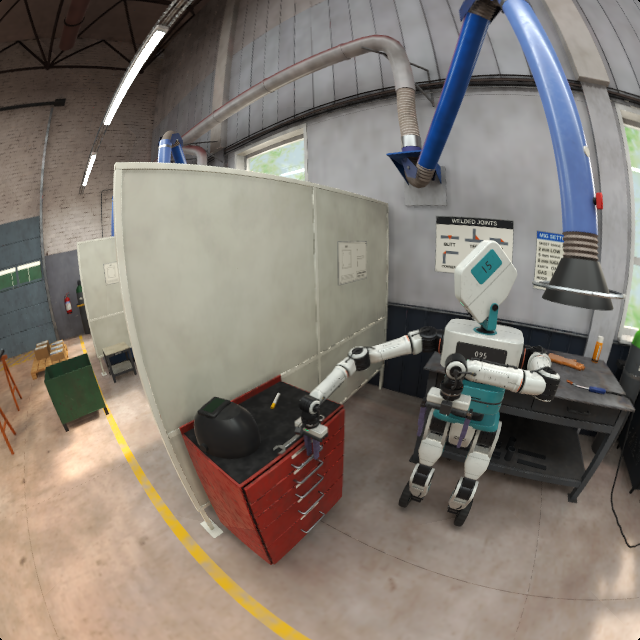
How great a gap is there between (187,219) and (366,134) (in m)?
2.244

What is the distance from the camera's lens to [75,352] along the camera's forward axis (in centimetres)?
387.3

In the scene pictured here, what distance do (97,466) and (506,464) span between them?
10.710ft

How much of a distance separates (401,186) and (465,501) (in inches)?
99.78

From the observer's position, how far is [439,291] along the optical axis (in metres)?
2.331

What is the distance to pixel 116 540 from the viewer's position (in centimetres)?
98.0

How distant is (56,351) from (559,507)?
269.44 inches

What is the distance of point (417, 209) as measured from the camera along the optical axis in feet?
7.376

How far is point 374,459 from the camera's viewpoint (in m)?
1.916

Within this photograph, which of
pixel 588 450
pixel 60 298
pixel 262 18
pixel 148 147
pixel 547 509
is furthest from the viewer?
pixel 148 147

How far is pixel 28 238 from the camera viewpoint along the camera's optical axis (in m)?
3.374

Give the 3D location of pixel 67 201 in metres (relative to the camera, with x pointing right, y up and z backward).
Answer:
(-6.044, 2.836, -4.041)

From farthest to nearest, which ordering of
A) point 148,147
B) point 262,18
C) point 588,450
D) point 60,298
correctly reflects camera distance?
point 148,147
point 60,298
point 262,18
point 588,450

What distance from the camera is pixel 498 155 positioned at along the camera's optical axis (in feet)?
5.401

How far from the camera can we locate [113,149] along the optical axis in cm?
458.9

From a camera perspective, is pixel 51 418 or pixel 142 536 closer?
pixel 142 536

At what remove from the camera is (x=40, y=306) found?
3916mm

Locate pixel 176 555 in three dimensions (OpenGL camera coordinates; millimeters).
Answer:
(-855, -1404, -1021)

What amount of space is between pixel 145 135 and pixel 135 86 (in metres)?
1.731

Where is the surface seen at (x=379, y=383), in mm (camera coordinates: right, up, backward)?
(664, -708, -2927)

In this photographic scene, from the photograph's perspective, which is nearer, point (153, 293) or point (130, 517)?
point (153, 293)

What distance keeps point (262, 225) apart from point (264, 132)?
8.953 feet

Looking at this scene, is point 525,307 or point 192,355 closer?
point 192,355
